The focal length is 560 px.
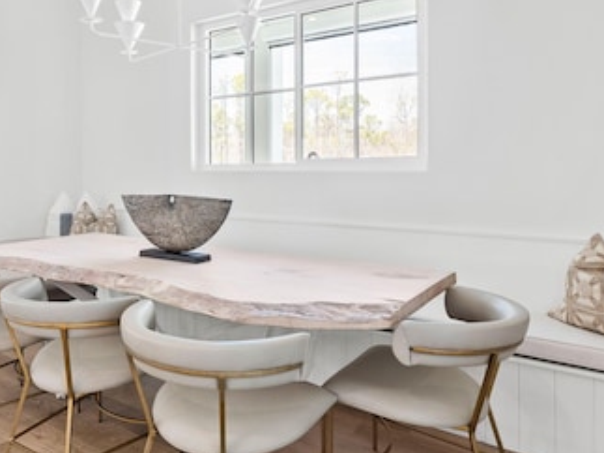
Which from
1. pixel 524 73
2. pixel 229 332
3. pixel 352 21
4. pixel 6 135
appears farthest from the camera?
pixel 6 135

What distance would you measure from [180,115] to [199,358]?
107 inches

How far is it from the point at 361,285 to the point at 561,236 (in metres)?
1.19

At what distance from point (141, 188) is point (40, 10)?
160 cm

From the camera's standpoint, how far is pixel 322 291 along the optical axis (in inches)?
70.5

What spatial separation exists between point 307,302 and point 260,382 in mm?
283

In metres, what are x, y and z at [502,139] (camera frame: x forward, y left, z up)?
(2.75, -0.91, 0.42)

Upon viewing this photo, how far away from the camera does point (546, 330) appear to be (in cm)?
230

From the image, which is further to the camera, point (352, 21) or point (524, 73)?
point (352, 21)

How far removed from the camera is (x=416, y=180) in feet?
9.75

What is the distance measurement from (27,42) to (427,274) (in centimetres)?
342

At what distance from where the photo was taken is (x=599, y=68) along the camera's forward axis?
2512 mm

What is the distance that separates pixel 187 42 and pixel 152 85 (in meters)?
0.44

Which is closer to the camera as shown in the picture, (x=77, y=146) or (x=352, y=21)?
(x=352, y=21)

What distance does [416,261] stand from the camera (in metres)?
2.98

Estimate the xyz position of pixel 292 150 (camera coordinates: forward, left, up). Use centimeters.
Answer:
(346, 7, 47)

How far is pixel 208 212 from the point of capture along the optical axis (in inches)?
89.1

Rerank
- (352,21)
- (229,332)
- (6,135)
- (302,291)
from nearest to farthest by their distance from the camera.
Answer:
1. (302,291)
2. (229,332)
3. (352,21)
4. (6,135)

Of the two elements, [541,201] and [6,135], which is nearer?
[541,201]

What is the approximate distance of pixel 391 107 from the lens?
3.09m

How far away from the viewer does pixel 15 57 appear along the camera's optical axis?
382 cm

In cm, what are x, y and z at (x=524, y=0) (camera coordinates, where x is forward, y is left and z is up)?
(262, -99, 103)

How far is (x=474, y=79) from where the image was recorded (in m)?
2.78
